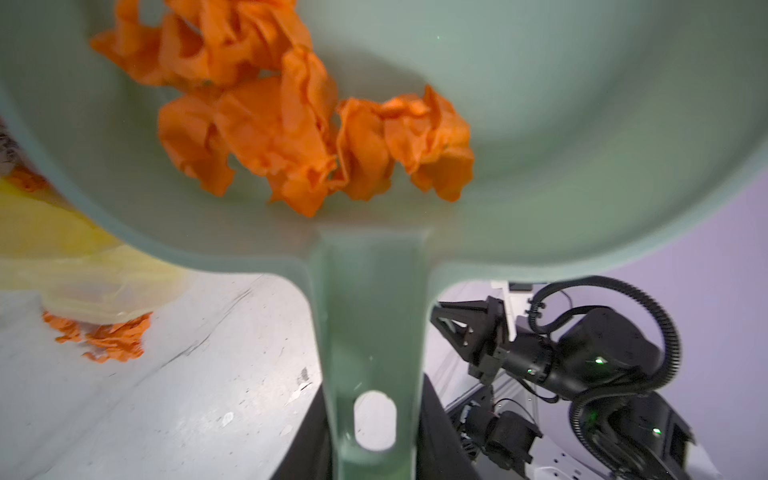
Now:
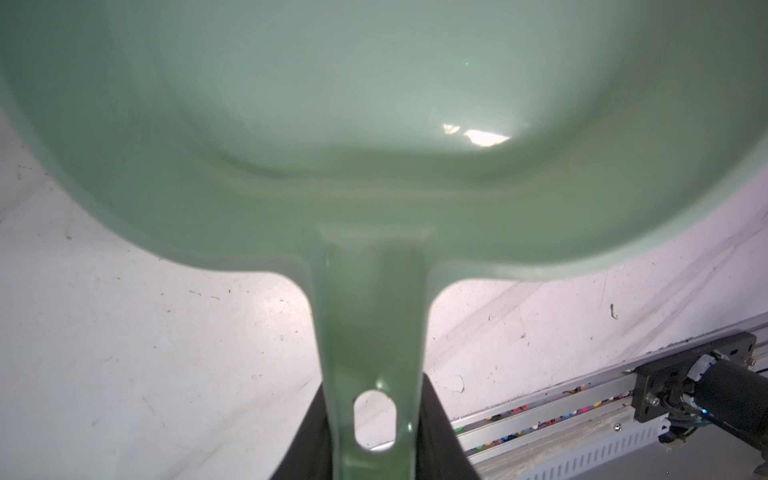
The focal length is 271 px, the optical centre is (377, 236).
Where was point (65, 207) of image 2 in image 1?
[91, 446]
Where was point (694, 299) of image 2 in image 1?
[452, 376]
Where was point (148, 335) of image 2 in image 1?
out of view
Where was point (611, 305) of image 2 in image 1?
hidden
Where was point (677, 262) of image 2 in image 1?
[437, 360]
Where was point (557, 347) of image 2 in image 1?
hidden
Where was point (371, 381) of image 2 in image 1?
moved
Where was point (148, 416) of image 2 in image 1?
out of view
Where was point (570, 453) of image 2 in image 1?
out of view
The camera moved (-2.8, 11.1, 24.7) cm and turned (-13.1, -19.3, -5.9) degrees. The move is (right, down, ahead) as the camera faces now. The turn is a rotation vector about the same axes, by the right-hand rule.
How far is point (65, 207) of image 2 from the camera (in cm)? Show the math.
In image 1: (91, 446)
Lens distortion: small, but non-square pixels can throw off triangulation
Depth ≈ 14.0 cm
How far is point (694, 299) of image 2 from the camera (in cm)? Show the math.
In image 1: (452, 376)
Lens distortion: small, but non-square pixels can throw off triangulation
Depth ≈ 30.9 cm
